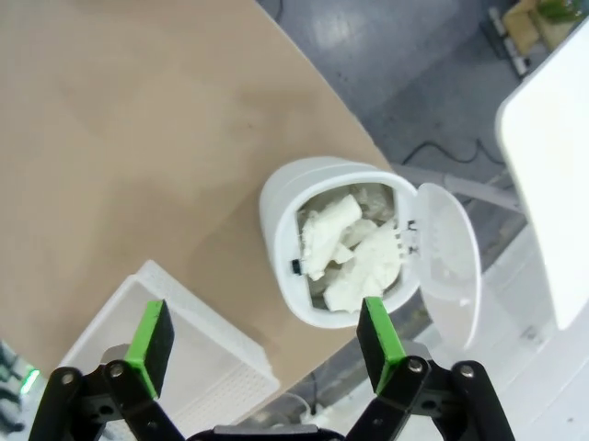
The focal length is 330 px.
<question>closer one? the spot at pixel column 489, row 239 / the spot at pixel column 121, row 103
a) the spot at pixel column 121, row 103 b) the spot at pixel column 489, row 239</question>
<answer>a</answer>
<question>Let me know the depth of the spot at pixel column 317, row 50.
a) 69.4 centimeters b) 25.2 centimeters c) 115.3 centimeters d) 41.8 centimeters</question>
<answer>c</answer>
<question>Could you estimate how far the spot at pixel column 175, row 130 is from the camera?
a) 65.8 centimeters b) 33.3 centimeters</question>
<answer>b</answer>
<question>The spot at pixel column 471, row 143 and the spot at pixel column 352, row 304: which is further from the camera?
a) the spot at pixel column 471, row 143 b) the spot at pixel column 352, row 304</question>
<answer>a</answer>
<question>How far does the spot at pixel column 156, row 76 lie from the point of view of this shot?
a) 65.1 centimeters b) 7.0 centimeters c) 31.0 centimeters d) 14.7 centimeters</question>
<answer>c</answer>
